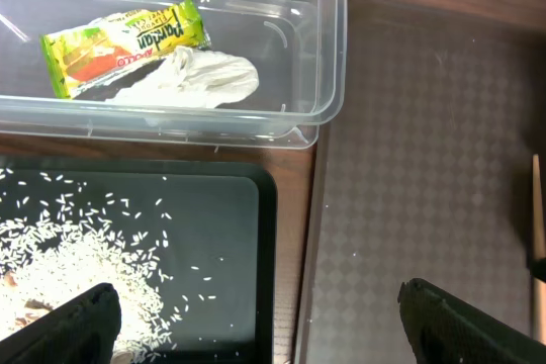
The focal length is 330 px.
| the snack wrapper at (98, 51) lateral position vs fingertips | left: 13.3 centimeters |
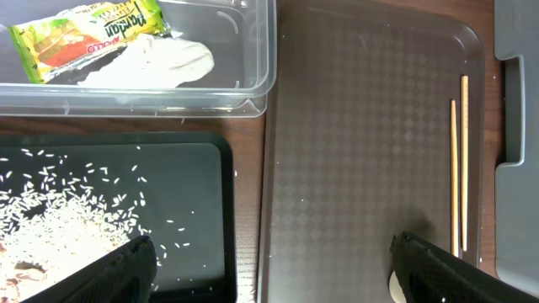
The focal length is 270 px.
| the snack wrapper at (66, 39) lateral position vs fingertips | left: 19.5 centimeters |
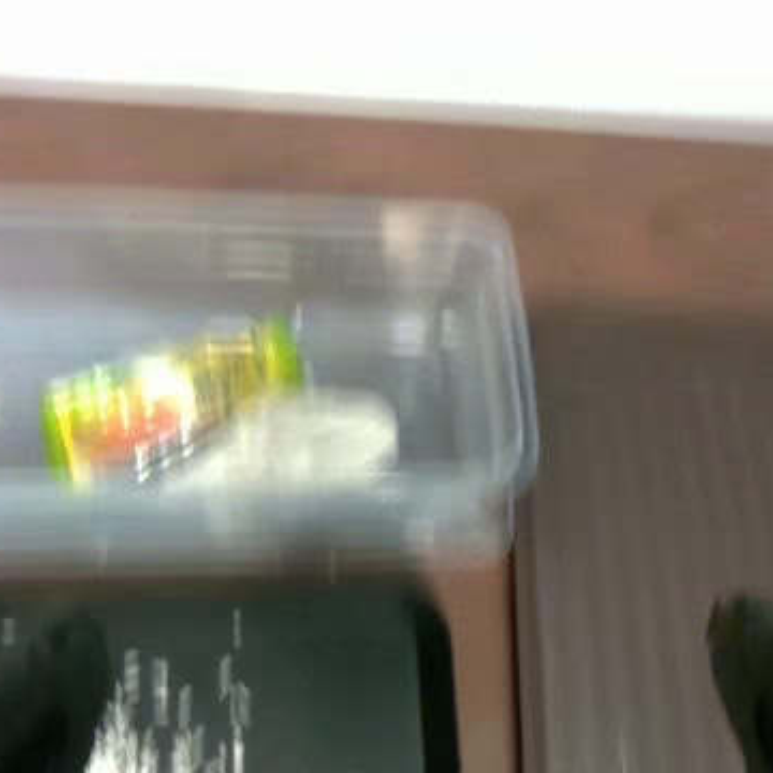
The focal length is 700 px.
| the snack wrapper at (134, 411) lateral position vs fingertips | left: 13.8 centimeters |
